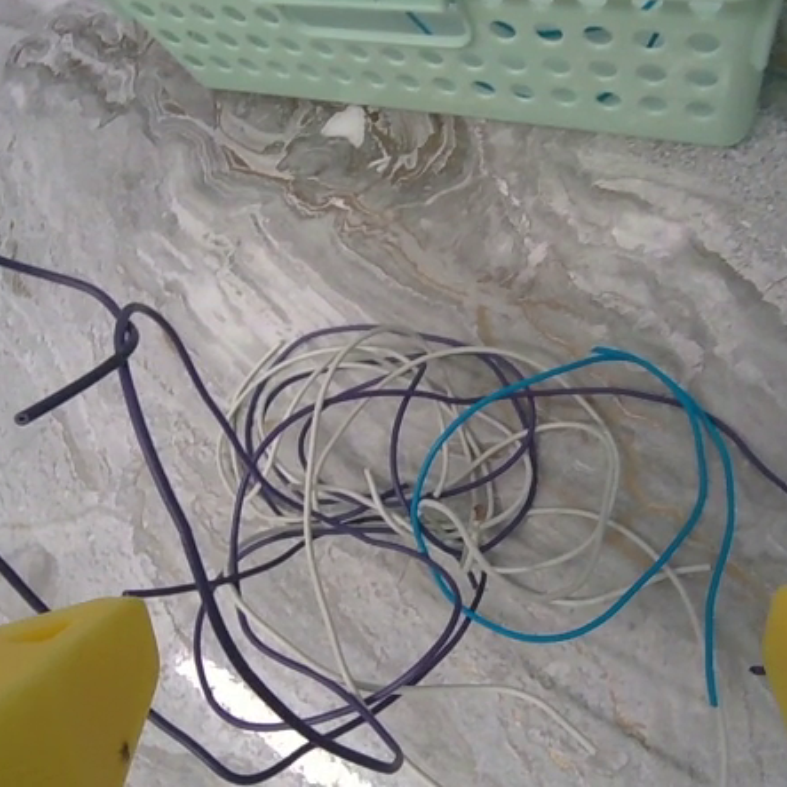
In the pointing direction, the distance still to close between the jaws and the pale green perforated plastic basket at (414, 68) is 0.193 meters.
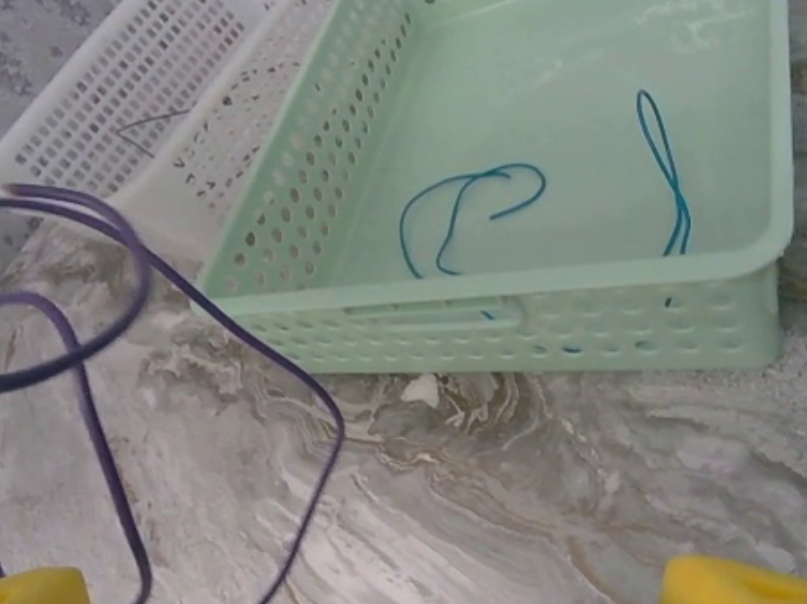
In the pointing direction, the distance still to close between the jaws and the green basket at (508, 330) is 0.188 meters.
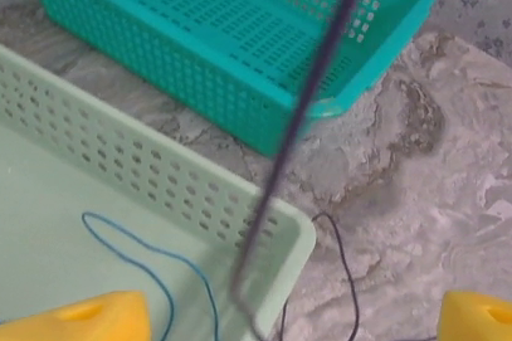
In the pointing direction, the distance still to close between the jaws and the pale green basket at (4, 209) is 0.217 meters.
